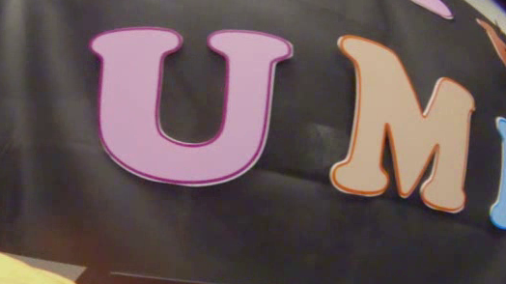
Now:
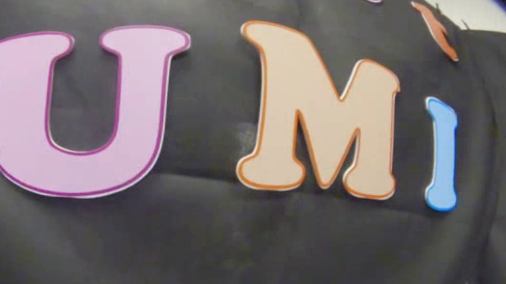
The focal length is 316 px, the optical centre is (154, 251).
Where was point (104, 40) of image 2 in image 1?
[212, 41]
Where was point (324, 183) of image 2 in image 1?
[404, 192]
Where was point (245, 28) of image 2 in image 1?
[342, 41]
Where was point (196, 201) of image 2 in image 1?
[292, 198]
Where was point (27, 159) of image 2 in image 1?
[136, 146]
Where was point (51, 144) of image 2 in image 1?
[160, 134]
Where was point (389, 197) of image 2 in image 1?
[459, 211]
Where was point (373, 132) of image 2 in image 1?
[450, 149]
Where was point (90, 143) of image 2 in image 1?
[197, 136]
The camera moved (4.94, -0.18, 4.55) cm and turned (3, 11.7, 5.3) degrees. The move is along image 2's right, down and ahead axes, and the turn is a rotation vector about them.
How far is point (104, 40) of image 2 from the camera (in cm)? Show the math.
In image 1: (212, 41)
Lens distortion: too large to triangulate
Estimated depth ≈ 37.4 cm
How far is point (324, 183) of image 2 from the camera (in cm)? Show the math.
In image 1: (404, 192)
Lens distortion: too large to triangulate
Estimated depth ≈ 43.3 cm
